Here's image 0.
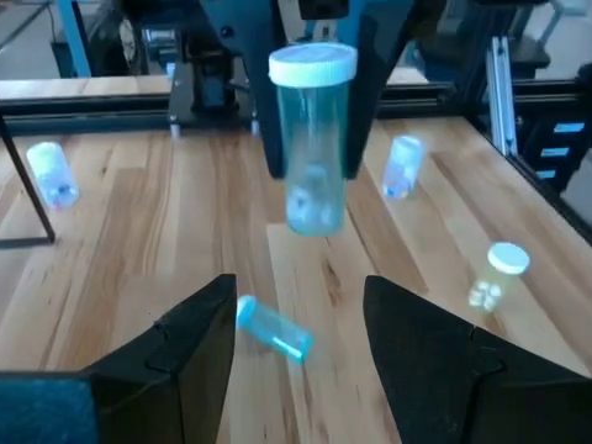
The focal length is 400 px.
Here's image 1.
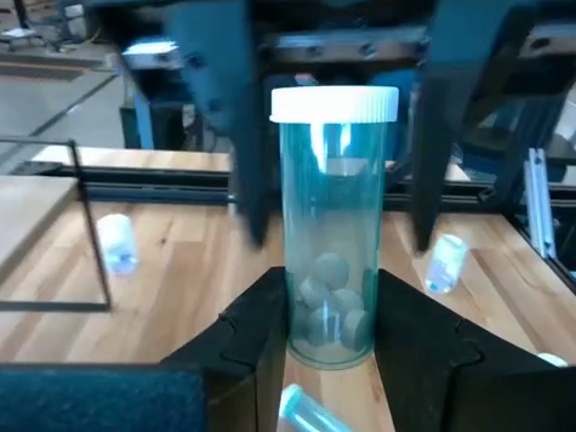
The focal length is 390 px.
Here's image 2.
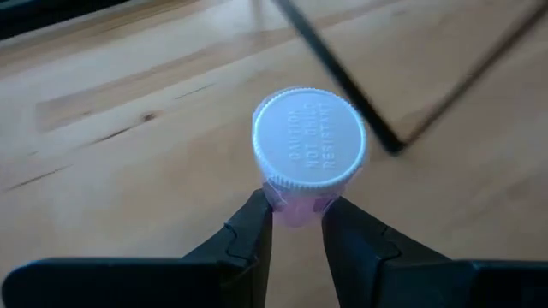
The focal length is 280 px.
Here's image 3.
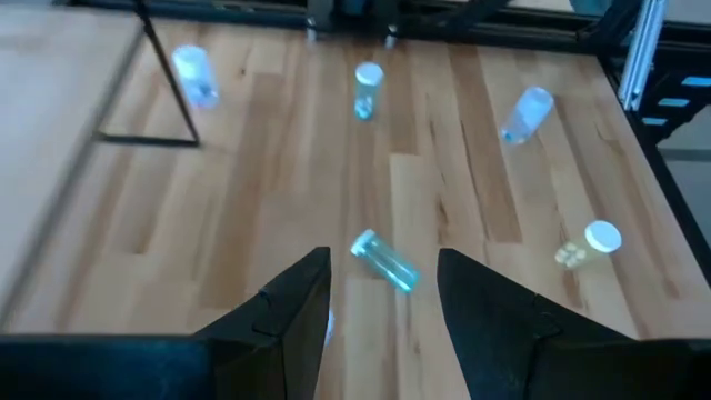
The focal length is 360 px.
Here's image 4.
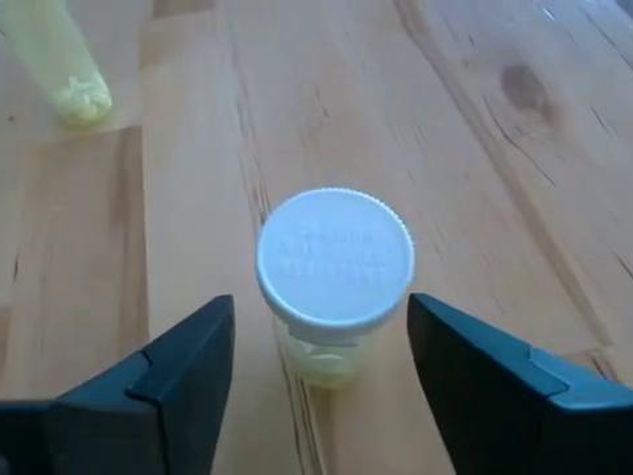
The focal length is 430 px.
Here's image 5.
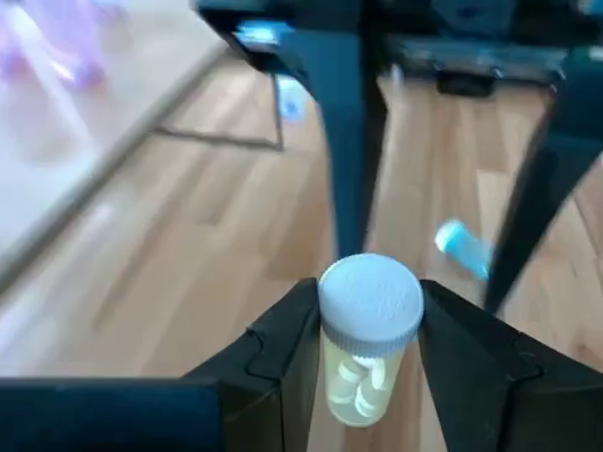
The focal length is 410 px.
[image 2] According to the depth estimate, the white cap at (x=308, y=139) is 2.6 inches from the camera.
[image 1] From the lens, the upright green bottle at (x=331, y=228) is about 3.3 inches away.
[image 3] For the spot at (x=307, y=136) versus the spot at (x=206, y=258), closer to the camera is the spot at (x=206, y=258).
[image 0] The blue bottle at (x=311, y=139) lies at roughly 5.7 inches from the camera.
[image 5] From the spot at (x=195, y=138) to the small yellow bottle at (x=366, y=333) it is 16.2 inches.
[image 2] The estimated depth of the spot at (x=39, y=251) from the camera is 5.9 inches.
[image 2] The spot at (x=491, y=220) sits 6.0 inches from the camera.
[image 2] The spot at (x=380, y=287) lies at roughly 2.4 inches from the camera.
